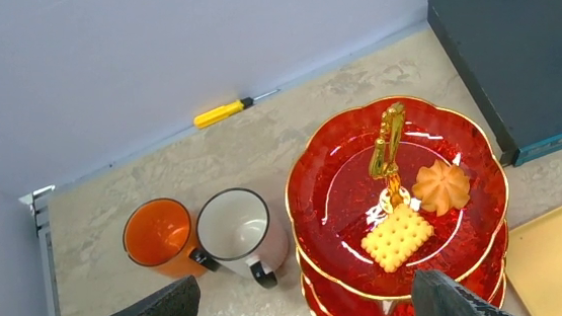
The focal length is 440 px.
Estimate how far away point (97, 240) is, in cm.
63.0
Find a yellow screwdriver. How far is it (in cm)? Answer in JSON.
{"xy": [226, 110], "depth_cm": 68.2}
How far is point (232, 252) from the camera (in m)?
0.545
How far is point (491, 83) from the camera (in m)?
0.574
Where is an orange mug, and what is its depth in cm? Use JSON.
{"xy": [160, 237], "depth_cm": 56.9}
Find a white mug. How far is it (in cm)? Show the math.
Position in the image: (241, 234)
Edge pixels: (202, 211), (287, 253)
Size in the image = sqrt((287 - 202)^2 + (253 - 211)^2) = 95 px
Real size: about 11.4 cm
Distance from the camera = focal length * real size / size in the image = 440 * 11.4 / 95 = 52.8 cm
